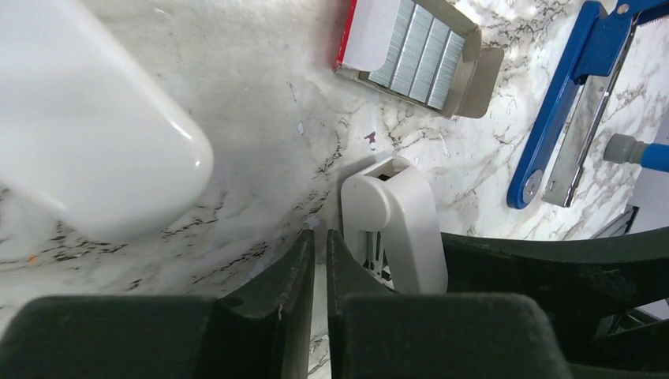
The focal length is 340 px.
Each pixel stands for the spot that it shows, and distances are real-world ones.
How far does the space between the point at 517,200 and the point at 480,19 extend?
15.0cm

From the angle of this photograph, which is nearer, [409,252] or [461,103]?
[409,252]

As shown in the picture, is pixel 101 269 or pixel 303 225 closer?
pixel 101 269

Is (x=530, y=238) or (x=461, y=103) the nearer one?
(x=461, y=103)

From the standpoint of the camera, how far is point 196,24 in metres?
0.098

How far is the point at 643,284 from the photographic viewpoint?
0.360ft

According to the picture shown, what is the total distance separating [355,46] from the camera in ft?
0.380

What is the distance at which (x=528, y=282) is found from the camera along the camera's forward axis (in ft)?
0.444

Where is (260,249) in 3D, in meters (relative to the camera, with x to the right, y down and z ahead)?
(-0.032, 0.023, 0.141)

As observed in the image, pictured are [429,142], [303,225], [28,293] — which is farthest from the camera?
[429,142]

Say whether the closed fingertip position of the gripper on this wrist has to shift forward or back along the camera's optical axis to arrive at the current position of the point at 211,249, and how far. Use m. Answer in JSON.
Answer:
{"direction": "back", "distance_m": 0.022}

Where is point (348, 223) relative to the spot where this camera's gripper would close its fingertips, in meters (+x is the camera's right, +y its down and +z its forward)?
(0.012, -0.005, 0.007)

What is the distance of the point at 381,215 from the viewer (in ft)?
0.452

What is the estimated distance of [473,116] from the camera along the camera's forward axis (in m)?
0.167

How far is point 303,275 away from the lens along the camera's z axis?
95 mm

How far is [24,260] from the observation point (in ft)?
0.307

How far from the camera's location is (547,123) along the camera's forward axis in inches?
9.77

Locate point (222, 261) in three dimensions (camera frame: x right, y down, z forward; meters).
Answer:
(-0.045, 0.026, 0.132)

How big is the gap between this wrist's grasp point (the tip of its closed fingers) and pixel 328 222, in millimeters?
12

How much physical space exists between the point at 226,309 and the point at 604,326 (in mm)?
149

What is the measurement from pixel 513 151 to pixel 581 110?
5.3 cm

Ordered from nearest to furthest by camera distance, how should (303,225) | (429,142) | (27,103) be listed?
1. (27,103)
2. (303,225)
3. (429,142)

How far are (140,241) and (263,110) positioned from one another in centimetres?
6.0

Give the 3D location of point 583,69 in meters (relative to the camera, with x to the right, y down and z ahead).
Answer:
(0.172, -0.087, 0.237)

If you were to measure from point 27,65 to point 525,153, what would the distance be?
11.07 inches

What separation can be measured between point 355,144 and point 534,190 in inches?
7.70

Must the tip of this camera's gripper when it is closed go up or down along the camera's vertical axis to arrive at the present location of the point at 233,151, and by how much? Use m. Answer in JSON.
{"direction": "up", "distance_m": 0.034}
